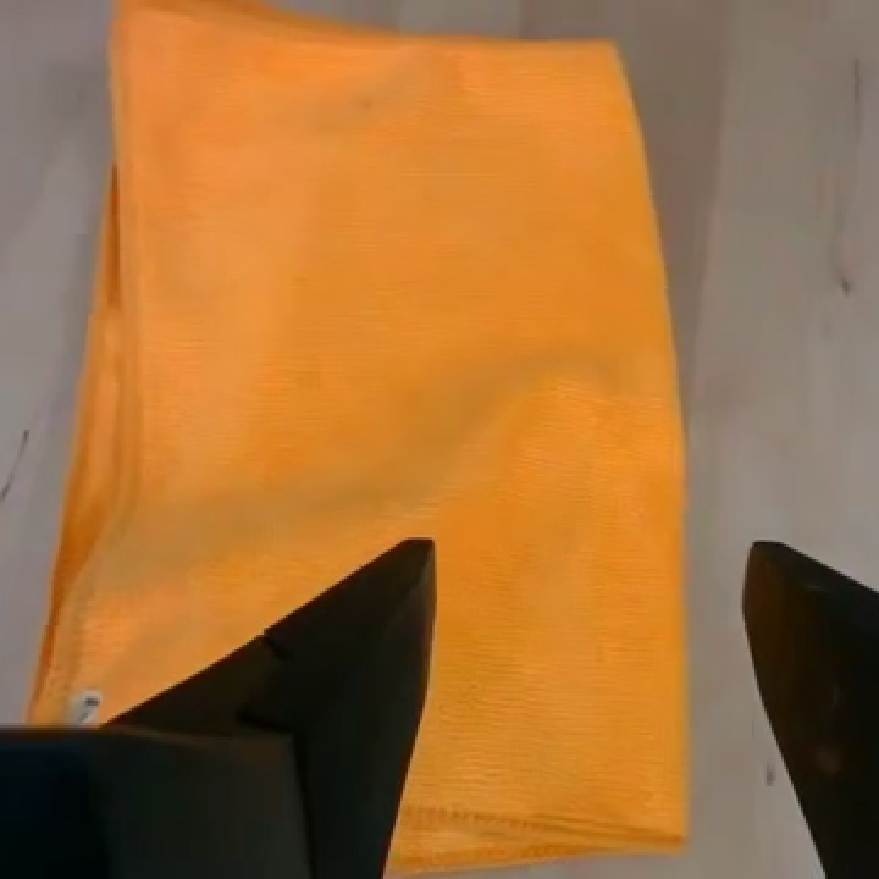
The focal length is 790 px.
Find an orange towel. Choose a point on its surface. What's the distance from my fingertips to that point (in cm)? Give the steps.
Where the fingertips would meet: pixel (597, 586), depth ≈ 11.0 cm
Orange towel: pixel (379, 369), depth ≈ 25.5 cm
Forward = object depth − fingertip depth = 25.5 − 11.0 = 14.5 cm
Right of the fingertips ≈ -5.7 cm
Down from the fingertips ≈ -4.4 cm
Total distance = √(forward² + right² + down²) = √(14.5² + (-5.7)² + (-4.4)²) = 16.2 cm
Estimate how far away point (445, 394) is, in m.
0.256
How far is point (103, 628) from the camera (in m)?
0.211
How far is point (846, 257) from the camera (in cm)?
33.9
